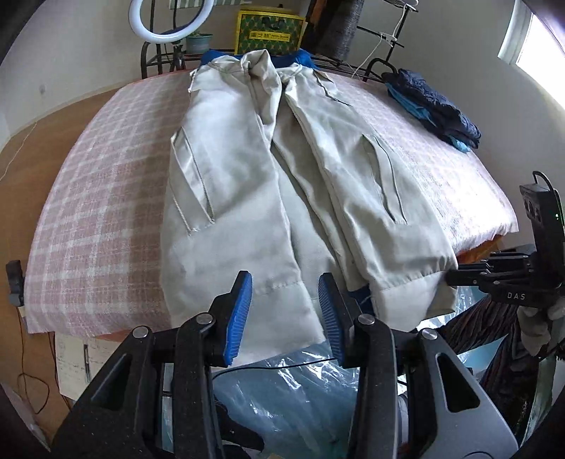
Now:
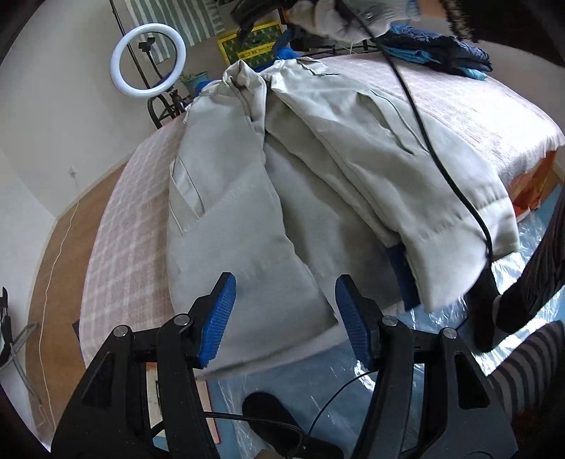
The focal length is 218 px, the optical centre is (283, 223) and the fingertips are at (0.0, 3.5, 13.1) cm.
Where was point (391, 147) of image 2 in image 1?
[379, 207]
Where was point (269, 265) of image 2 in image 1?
[280, 286]
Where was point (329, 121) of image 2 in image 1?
[335, 162]
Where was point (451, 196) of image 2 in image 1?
[411, 262]
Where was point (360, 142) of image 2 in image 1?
[357, 196]
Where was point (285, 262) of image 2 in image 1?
[293, 285]
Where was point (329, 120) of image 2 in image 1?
[336, 160]
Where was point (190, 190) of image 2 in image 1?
[196, 182]
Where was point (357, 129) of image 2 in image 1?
[356, 178]
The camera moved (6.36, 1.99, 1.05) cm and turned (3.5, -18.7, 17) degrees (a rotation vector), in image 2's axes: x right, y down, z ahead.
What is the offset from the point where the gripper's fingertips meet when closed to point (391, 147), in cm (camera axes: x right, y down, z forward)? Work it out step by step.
In image 1: (379, 207)
Lens distortion: large, but it mostly cancels out here
Without the rotation = (379, 207) rotated by (-3.5, 18.7, -17) degrees = (470, 173)
Disparity in x = 470 - 391 = 79 px
Pixels from centre = 470 - 283 = 187 px
Depth = (focal length * move right - pixels from centre * move ahead) / disparity = (218 * 6.36 - 187 * 1.05) / 79 = (1386.48 - 196.35) / 79 = 1190.13 / 79 = 15.1 cm
Right of the camera: about 8.7 cm
Down from the camera: about -6.1 cm
Offset = (right, down, depth) - fingertips = (8.7, -6.1, 15.1) - (0.0, 3.5, 13.1) = (8.7, -9.6, 2.0) cm
Is that point where the fingertips would close? no
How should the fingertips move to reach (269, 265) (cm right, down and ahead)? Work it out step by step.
In image 1: (280, 286)
Lens distortion: small
Without the rotation = (280, 286) rotated by (-3.5, 18.7, -17) degrees = (376, 292)
Disparity in x = 376 - 269 = 107 px
Pixels from centre = 376 - 283 = 93 px
Depth = (focal length * move right - pixels from centre * move ahead) / disparity = (218 * 6.36 - 93 * 1.05) / 107 = (1386.48 - 97.65) / 107 = 1288.83 / 107 = 12.0 cm
Right of the camera = (x - centre x) * depth / focal length = (269 - 283) * 12.0 / 218 = -0.8 cm
Down from the camera = (y - centre y) * depth / focal length = (265 - 223) * 12.0 / 218 = 2.3 cm
Offset = (right, down, depth) - fingertips = (-0.8, 2.3, 12.0) - (0.0, 3.5, 13.1) = (-0.8, -1.2, -1.1) cm
Is that point where the fingertips would close? maybe
